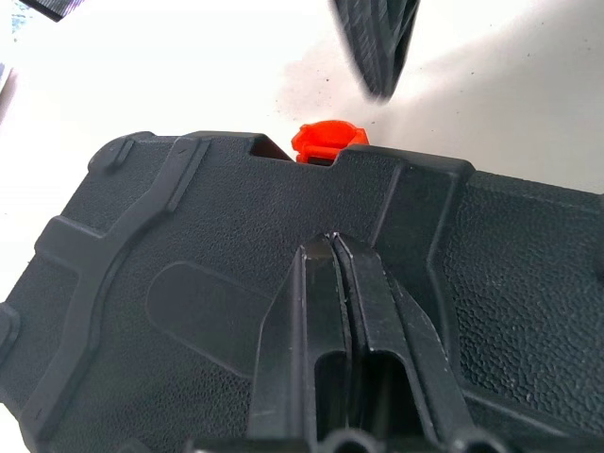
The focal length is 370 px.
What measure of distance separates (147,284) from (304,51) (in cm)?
19.8

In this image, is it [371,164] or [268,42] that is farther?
[268,42]

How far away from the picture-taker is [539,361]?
0.278 ft

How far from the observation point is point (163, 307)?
0.122 m

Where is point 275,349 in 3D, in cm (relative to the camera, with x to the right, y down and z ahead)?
(-0.5, 2.0, 6.0)

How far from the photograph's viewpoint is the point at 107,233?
153 millimetres

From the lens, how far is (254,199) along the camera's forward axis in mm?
129

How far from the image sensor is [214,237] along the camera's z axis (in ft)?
0.417

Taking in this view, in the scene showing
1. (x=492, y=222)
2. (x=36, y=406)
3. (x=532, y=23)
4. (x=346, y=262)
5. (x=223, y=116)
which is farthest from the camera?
(x=223, y=116)

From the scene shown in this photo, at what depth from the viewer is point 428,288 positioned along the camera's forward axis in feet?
0.318

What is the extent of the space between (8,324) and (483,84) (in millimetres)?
250

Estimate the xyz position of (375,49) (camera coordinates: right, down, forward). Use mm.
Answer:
(23, -57, 119)

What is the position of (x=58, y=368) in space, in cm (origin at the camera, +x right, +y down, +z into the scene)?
(-8.8, 5.0, 13.1)

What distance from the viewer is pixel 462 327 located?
0.092 m

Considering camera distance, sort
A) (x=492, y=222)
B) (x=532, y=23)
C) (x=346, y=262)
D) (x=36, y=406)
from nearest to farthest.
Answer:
(x=346, y=262)
(x=492, y=222)
(x=36, y=406)
(x=532, y=23)

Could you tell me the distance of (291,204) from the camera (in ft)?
0.397

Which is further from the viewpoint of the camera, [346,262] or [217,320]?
[217,320]

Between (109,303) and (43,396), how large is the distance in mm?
38

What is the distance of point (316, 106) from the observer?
0.227 m

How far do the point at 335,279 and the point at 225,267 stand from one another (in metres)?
0.058

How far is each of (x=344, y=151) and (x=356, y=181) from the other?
12 millimetres

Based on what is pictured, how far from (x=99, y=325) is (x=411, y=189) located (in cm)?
11.7

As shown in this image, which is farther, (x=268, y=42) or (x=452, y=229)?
(x=268, y=42)
